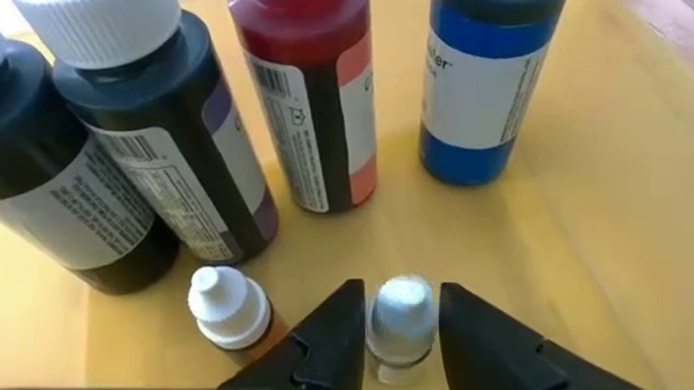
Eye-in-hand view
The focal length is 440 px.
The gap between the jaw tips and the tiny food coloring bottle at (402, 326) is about 1.3 centimeters.
